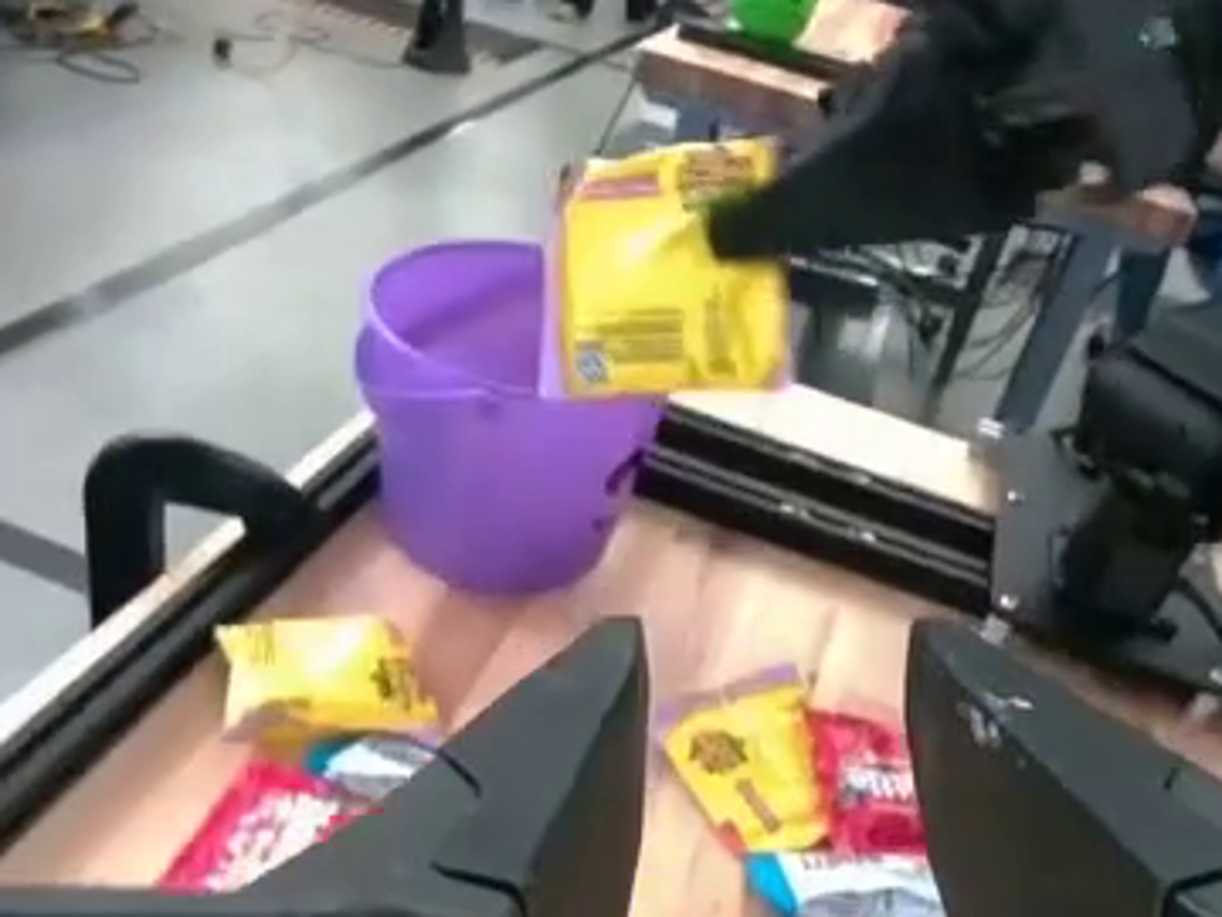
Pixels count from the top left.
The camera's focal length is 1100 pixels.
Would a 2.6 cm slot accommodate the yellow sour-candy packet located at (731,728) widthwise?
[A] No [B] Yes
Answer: [A] No
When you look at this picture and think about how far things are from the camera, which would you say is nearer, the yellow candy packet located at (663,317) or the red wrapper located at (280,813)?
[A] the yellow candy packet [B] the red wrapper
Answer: [A] the yellow candy packet
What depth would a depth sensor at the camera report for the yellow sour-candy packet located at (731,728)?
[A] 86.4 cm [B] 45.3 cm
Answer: [B] 45.3 cm
